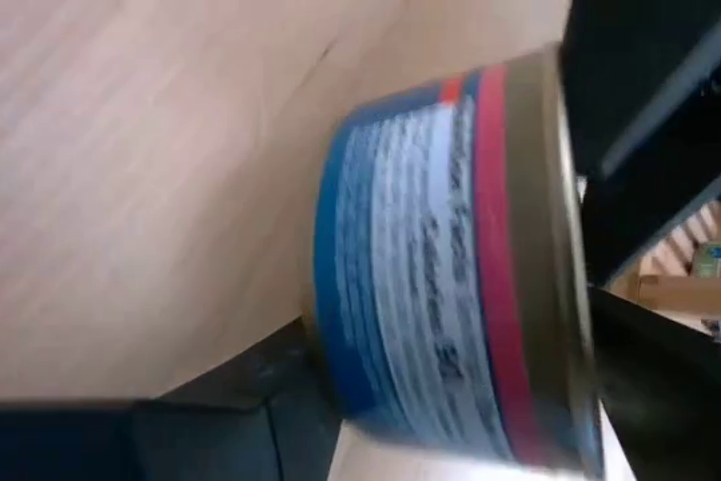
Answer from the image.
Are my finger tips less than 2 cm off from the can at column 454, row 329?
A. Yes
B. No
B
